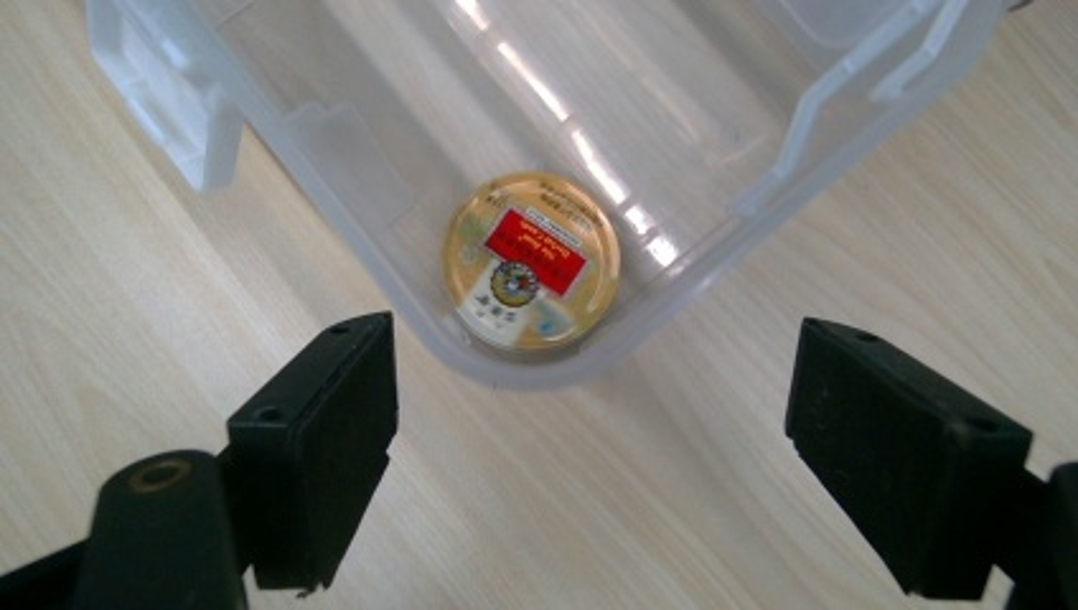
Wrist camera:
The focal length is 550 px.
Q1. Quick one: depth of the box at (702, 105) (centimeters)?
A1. Somewhere near 25 centimeters.

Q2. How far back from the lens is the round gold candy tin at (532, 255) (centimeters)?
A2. It's 22 centimeters away.

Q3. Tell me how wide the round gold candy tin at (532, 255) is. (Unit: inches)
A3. My estimate is 3 inches.

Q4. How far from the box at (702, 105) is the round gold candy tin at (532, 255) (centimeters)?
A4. ~11 centimeters

